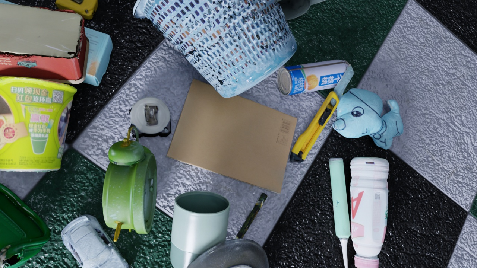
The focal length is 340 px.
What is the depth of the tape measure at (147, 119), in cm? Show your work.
Edge pixels: (130, 117), (170, 117)
Physical size across the view ≈ 6.6 cm
Size in pixels = 170 - 130 = 40 px
Distance from the camera = focal length * physical size / size in pixels = 340 * 6.6 / 40 = 56.1 cm
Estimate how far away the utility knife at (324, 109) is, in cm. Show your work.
Edge pixels: (351, 66), (292, 162)
Physical size across the view ≈ 20.9 cm
Size in pixels = sqrt((351 - 292)^2 + (162 - 66)^2) = 113 px
Distance from the camera = focal length * physical size / size in pixels = 340 * 20.9 / 113 = 62.9 cm
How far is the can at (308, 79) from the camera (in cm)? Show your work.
Edge pixels: (277, 81), (345, 71)
Physical size across the view ≈ 13.1 cm
Size in pixels = sqrt((345 - 277)^2 + (81 - 71)^2) = 69 px
Distance from the camera = focal length * physical size / size in pixels = 340 * 13.1 / 69 = 64.6 cm
